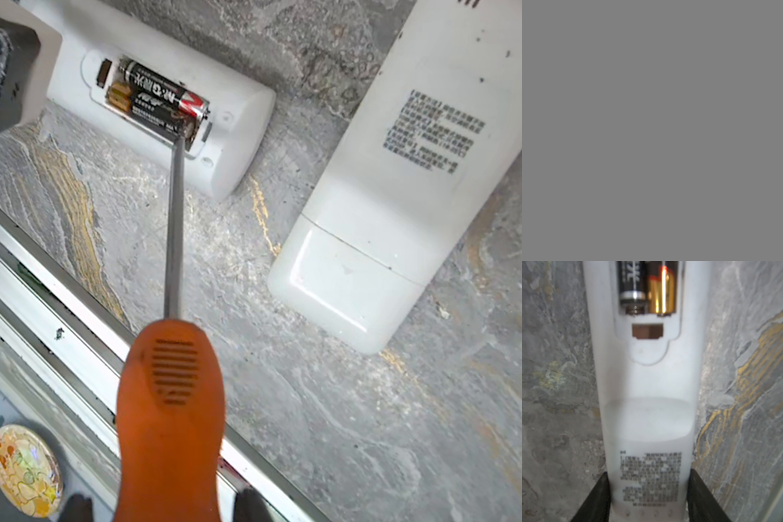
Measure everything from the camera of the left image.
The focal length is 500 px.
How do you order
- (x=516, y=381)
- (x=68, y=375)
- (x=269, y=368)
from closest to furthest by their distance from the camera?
(x=516, y=381) < (x=269, y=368) < (x=68, y=375)

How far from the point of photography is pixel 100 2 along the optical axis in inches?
8.04

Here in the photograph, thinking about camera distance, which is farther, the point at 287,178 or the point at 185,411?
the point at 287,178

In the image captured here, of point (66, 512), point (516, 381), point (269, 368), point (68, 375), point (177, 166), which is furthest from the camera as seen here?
point (68, 375)

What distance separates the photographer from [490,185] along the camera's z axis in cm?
19.4

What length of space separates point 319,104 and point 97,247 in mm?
129

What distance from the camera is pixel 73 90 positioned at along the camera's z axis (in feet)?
0.71

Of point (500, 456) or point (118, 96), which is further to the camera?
point (500, 456)

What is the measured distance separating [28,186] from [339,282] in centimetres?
17.0

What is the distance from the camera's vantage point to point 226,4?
21.2 centimetres

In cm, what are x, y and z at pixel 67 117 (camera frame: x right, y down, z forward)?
(-10.0, -6.9, 24.2)

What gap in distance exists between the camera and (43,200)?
0.841 feet

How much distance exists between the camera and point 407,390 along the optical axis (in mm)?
233

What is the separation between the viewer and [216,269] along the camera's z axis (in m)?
0.24

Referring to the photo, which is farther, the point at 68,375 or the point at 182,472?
the point at 68,375

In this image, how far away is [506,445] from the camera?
0.23 meters

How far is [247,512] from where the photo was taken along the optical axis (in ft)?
0.30

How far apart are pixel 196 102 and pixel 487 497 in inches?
7.64

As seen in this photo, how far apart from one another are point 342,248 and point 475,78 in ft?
0.23

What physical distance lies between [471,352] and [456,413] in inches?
1.01

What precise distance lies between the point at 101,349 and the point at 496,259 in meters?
0.19

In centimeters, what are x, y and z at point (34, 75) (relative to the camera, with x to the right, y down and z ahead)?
(-7.0, -5.4, 14.2)

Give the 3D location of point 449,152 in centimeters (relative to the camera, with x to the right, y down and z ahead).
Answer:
(6.3, -3.6, 19.1)
